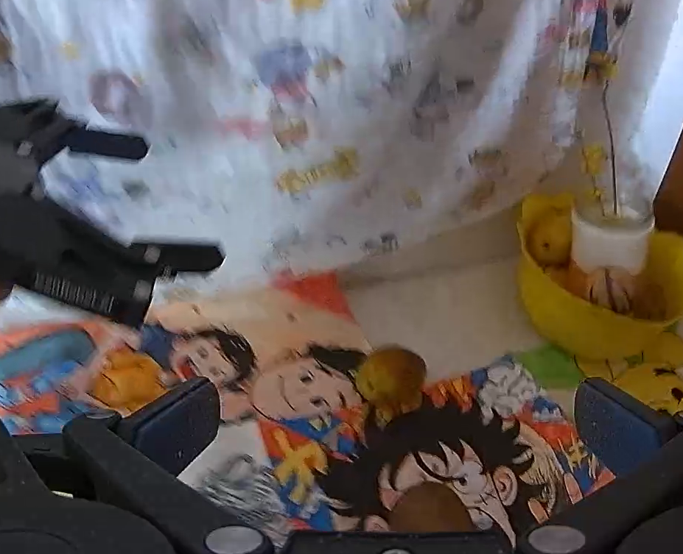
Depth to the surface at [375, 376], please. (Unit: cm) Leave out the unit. 44.3
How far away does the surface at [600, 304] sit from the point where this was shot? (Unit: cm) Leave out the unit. 44.9
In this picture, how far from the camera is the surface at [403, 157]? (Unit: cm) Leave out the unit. 47.5
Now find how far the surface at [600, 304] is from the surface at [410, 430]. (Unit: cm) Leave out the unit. 20.0
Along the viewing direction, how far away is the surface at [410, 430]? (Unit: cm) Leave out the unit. 45.3
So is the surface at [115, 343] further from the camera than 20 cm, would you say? yes
